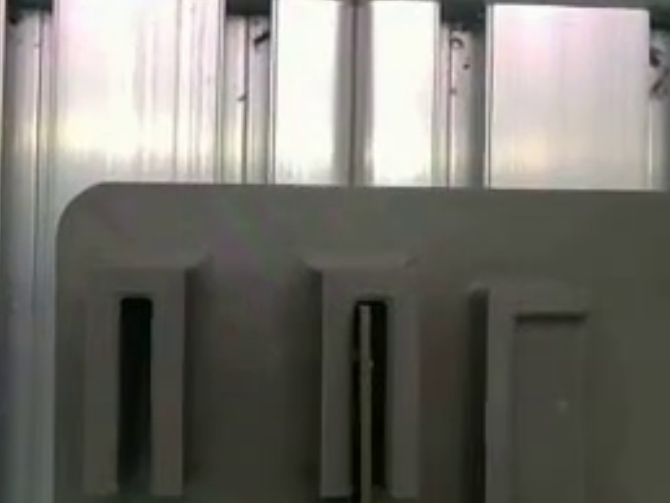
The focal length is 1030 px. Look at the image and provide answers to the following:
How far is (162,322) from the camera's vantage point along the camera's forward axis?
0.156 metres

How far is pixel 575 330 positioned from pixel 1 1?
118 mm

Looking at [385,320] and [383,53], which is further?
[383,53]

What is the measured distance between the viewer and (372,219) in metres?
0.182

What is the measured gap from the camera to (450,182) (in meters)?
0.192

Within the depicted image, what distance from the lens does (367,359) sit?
6.26 inches

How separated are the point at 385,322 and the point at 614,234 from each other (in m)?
0.051

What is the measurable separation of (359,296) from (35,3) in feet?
0.278

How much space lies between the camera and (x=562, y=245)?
0.185 m

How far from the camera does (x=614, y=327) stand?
185mm

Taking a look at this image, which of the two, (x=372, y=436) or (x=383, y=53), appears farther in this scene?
(x=383, y=53)

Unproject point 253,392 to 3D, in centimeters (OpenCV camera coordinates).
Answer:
(-1.4, 2.5, 18.0)

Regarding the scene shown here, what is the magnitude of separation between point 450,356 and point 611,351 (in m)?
0.029

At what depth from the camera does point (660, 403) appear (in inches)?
7.30

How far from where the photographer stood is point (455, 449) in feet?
0.596

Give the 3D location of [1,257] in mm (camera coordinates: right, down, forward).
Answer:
(-61, 1, 185)

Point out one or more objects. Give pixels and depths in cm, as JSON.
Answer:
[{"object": "grey tray", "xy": [253, 395], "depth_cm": 18.0}]

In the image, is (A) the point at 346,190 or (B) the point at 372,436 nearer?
(B) the point at 372,436
